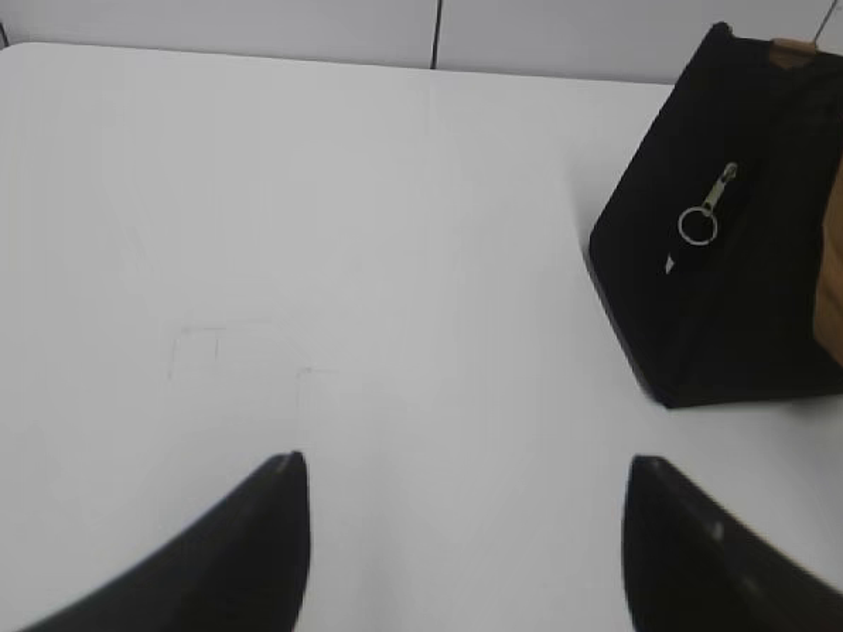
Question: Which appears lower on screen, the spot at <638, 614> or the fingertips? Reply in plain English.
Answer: In the 2D image, the spot at <638, 614> appears lower than the fingertips.

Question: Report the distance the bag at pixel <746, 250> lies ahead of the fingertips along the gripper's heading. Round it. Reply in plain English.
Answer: About 23cm along the axis.

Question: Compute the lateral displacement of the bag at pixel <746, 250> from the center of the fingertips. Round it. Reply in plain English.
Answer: It comes to 14cm to the right.

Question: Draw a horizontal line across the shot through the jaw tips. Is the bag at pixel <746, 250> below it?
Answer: No.

